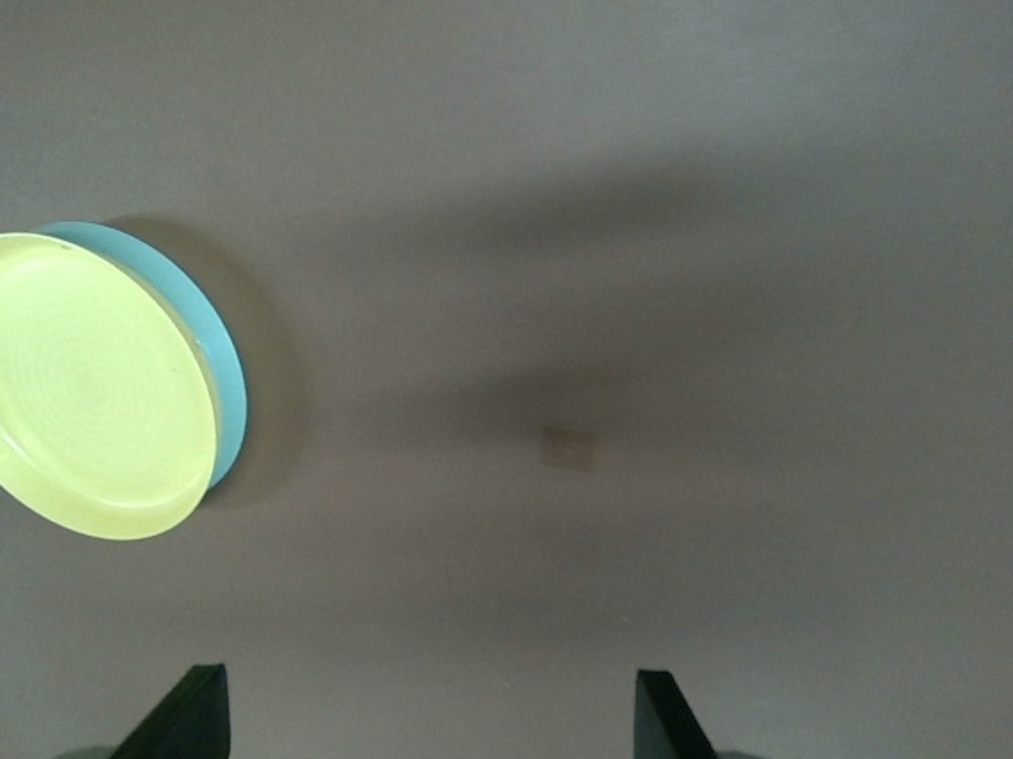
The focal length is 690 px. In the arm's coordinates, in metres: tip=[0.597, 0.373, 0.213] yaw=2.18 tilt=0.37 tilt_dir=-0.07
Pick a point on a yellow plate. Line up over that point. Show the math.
Yellow plate: at (72, 379)
Where the gripper would land: (557, 384)
Offset right in the image ≈ -0.280 m
Offset up in the image ≈ -0.008 m
Image right, in the arm's axes = (cos(yaw), sin(yaw)) = (cos(2.18), sin(2.18)) = (-0.572, 0.820)
Image up, in the arm's axes = (-sin(yaw), cos(yaw)) = (-0.820, -0.572)
Move = offset right × image right + offset up × image up = -0.280 × (-0.572, 0.820) + (-0.008) × (-0.820, -0.572) = (0.167, -0.225) m
Target = tip + move = (0.597, 0.373) + (0.167, -0.225) = (0.764, 0.148) m
Length of the move = √(0.167² + (-0.225)²) = 0.280 m
Lined up to begin with (within 0.02 m)? 0.280 ≥ 0.02, so no
